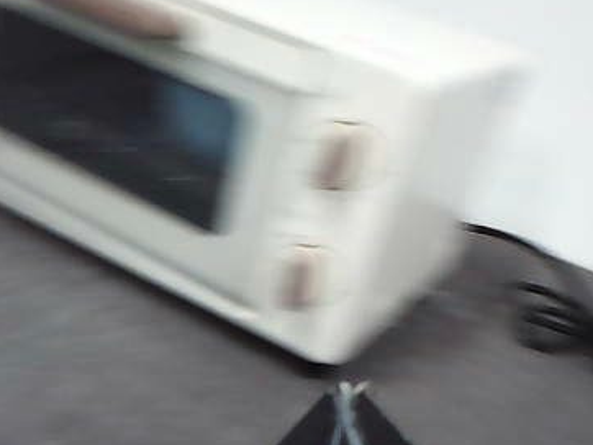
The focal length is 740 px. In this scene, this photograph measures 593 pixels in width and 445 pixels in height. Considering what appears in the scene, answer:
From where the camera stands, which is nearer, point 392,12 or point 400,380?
point 400,380

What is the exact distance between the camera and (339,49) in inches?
14.97

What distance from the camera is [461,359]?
1.731 feet

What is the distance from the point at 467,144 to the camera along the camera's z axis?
50.9cm

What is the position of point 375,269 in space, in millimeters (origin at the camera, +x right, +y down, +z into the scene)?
(47, 28, 435)

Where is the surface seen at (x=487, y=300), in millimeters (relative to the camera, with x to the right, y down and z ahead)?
(164, 67, 624)

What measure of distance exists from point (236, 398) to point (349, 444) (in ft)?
1.101

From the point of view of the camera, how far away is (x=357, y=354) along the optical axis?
505mm

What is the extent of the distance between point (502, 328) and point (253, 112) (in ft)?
0.970

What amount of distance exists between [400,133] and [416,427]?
185 mm

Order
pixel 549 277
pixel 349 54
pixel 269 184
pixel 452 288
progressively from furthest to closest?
1. pixel 549 277
2. pixel 452 288
3. pixel 269 184
4. pixel 349 54

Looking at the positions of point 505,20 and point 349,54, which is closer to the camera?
point 349,54

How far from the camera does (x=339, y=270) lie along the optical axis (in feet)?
1.362

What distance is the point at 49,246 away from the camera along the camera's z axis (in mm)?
544

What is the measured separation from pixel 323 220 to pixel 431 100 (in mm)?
87

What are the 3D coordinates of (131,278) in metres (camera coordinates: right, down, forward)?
(-0.116, 0.040, 0.529)

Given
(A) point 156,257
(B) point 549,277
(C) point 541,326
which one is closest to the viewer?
(A) point 156,257

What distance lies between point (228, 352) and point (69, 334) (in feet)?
0.315

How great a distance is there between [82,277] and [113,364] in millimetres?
97

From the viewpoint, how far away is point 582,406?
506mm

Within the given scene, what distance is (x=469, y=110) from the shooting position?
1.544 feet

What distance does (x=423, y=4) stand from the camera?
754mm

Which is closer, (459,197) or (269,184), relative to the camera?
(269,184)
